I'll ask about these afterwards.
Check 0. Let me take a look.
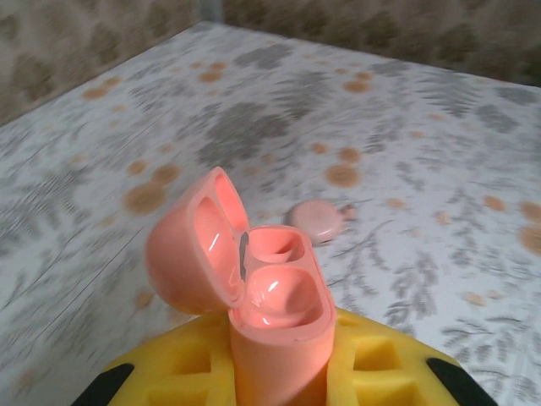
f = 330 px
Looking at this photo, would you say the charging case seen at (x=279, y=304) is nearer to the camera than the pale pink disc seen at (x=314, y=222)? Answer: yes
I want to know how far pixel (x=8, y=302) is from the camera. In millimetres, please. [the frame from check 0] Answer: The camera is 271 mm from pixel (x=8, y=302).
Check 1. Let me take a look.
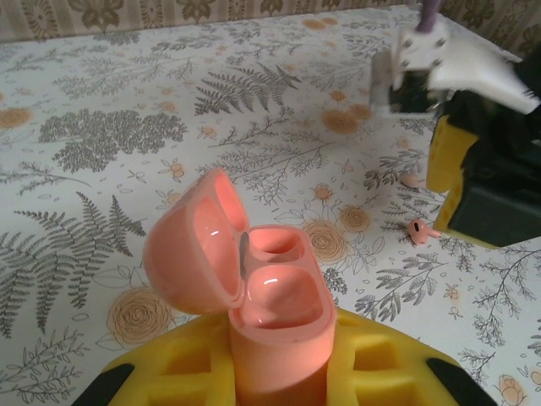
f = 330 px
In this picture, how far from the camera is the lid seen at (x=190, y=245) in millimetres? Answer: 62 mm.
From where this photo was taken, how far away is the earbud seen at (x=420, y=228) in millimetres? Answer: 283 mm or so.
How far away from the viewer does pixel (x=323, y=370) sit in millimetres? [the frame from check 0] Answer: 62 mm from the camera.
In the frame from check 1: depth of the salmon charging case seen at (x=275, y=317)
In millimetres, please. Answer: Looks like 68 mm.
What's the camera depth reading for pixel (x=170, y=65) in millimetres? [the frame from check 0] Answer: Approximately 577 mm.
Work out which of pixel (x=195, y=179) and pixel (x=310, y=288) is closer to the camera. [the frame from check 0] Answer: Pretty sure it's pixel (x=310, y=288).
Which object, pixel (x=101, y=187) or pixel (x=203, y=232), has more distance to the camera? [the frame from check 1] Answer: Pixel (x=101, y=187) is the farther one.
